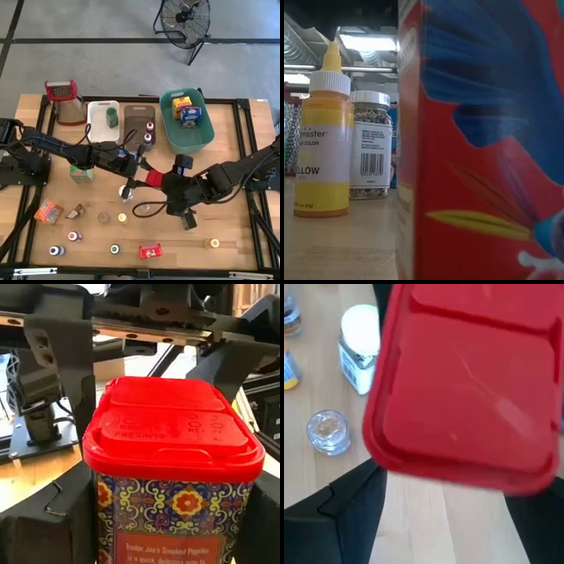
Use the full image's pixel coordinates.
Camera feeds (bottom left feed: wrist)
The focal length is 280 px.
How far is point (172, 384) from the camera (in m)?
0.105
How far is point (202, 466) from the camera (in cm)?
6.5
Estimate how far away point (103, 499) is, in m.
0.071
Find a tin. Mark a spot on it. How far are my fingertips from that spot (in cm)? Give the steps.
Where the fingertips would meet: pixel (159, 460), depth: about 11.0 cm
Tin: pixel (174, 452), depth: about 6.8 cm
Ahead = object depth - fingertip depth = 6.8 - 11.0 = -4.2 cm
Right of the fingertips: about 0.0 cm
Down from the fingertips: about -0.9 cm
Distance = sqrt(ahead^2 + right^2 + down^2) = sqrt((-4.2)^2 + 0.0^2 + (-0.9)^2) = 4.3 cm
